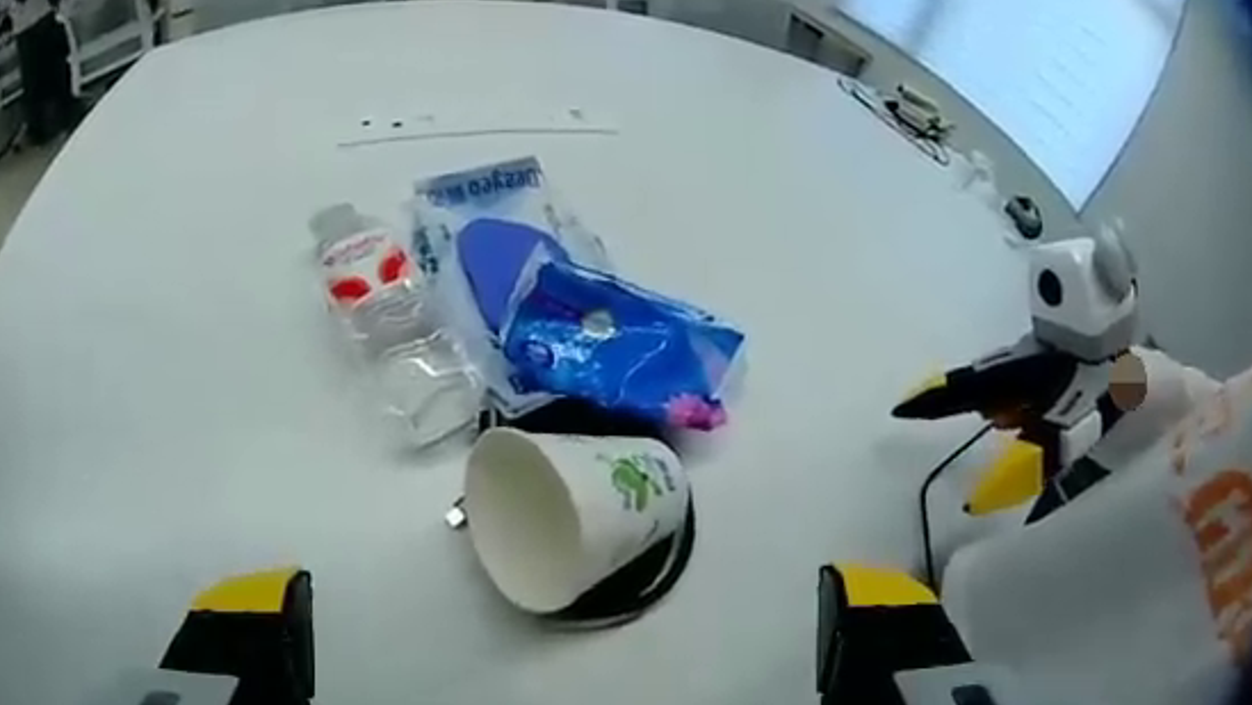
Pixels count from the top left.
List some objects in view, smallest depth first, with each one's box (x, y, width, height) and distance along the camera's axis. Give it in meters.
white paper cup: [465, 429, 224, 185], 0.165 m
black round object: [479, 399, 217, 231], 0.210 m
clear plastic bottle: [310, 203, 171, 244], 0.230 m
blue plastic package: [502, 253, 244, 178], 0.268 m

